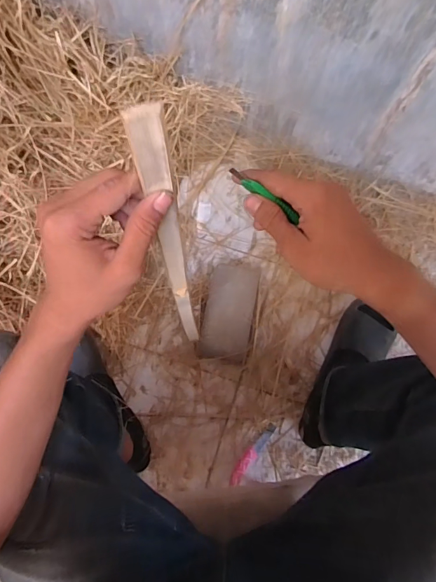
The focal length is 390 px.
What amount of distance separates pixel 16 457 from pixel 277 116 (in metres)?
0.872

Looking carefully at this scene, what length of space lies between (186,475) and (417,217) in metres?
0.795

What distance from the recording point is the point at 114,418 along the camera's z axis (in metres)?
0.674

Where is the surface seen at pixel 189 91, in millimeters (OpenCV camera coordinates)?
(-66, -454, 900)

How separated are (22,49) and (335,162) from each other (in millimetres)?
722

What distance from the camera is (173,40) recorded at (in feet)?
2.718

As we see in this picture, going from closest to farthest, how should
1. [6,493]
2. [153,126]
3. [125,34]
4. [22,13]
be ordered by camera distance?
[153,126] < [6,493] < [22,13] < [125,34]

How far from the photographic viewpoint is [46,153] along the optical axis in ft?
2.621

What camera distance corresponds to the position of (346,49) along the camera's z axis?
28.20 inches

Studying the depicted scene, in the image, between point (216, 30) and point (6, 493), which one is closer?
point (6, 493)

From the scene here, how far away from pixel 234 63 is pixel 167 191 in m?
0.679

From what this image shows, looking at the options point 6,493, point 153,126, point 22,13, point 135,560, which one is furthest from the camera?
point 22,13

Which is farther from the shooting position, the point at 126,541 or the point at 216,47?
the point at 216,47

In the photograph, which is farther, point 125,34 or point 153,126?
point 125,34

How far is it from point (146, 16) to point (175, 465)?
0.922m

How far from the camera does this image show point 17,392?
31.2 cm

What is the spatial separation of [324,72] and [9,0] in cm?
59.6

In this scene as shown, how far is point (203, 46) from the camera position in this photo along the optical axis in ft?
2.670

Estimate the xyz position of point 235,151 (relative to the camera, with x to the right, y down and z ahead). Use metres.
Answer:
(0.045, -0.357, 1.016)

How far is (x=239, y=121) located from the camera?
3.194 feet

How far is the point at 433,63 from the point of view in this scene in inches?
26.97

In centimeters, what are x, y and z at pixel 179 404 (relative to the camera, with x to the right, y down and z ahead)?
(-8.5, 25.0, 87.2)

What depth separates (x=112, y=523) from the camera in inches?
17.93
